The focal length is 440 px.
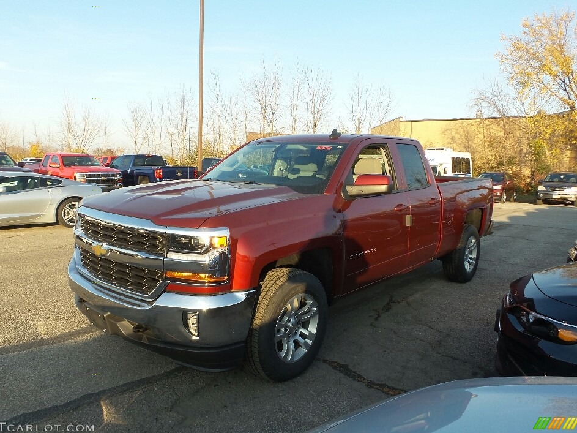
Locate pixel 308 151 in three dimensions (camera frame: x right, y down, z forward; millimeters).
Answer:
(205, -662, 4467)

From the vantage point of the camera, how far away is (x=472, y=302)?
5.66m

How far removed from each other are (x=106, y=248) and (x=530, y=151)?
33.4 meters

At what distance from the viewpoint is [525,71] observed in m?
29.6

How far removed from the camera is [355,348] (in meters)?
4.12

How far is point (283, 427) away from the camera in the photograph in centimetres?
287

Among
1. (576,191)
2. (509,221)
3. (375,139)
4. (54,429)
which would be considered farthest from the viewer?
(576,191)

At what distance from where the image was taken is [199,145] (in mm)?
17593

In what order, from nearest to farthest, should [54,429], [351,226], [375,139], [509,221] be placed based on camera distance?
[54,429] → [351,226] → [375,139] → [509,221]

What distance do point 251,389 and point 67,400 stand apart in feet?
4.25

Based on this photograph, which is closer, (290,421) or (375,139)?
(290,421)

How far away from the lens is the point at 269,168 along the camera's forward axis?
177 inches

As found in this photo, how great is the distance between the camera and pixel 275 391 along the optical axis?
3.31 metres

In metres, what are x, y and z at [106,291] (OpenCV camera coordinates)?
(-1.36, 0.56, 3.27)

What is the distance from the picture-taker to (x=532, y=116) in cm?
2997

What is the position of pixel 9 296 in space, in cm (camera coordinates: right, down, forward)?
(-336, 96, 525)

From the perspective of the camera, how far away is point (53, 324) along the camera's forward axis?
4.43m

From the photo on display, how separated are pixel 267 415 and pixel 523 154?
34332 mm

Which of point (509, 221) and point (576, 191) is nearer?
point (509, 221)

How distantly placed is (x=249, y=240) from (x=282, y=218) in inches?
15.2

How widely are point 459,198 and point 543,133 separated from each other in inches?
1108

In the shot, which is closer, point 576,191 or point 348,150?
point 348,150

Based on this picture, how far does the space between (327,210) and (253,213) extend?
0.81m
